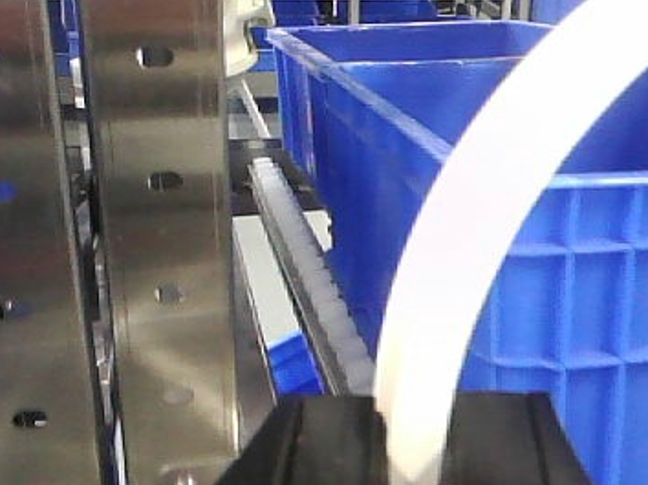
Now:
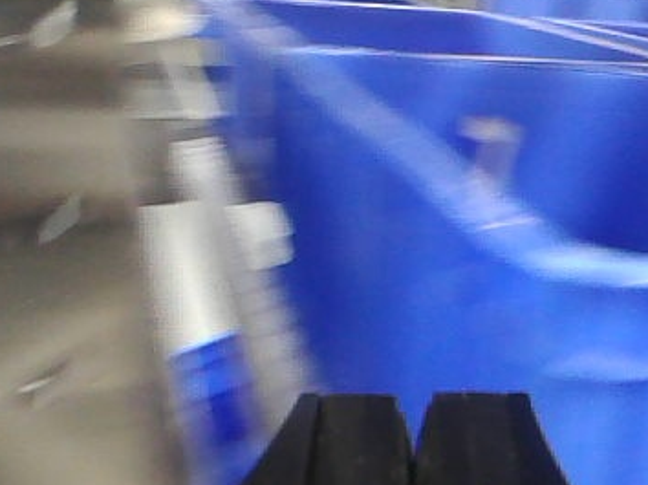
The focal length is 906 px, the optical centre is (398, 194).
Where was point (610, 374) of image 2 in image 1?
[532, 253]
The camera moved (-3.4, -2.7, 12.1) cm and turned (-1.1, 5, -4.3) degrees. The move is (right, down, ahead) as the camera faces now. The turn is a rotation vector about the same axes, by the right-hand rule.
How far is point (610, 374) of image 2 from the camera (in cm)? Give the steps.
Same point in image 1: (532, 253)
Lens distortion: small
Without the rotation = (532, 253) rotated by (1.1, -5, 4.3) degrees = (448, 242)
Shift in x = 448 − 610 = -162 px
Pixels from centre = 448 − 398 = 50 px
Depth = (focal length × move right − pixels from centre × move ahead) ÷ shift = (906 × (-3.4) − 50 × 12.1) ÷ (-162) = (-3080.4 − 605) ÷ (-162) = -3685.4 ÷ (-162) = 22.7 cm
